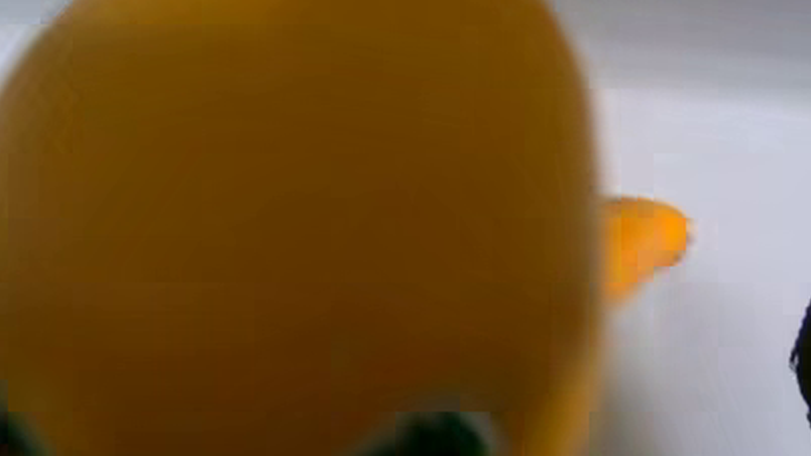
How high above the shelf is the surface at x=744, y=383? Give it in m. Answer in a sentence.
Measured up from the shelf, the surface at x=744, y=383 is at 0.000 m.

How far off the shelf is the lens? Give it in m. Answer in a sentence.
The lens's height over the shelf is 0.164 m.

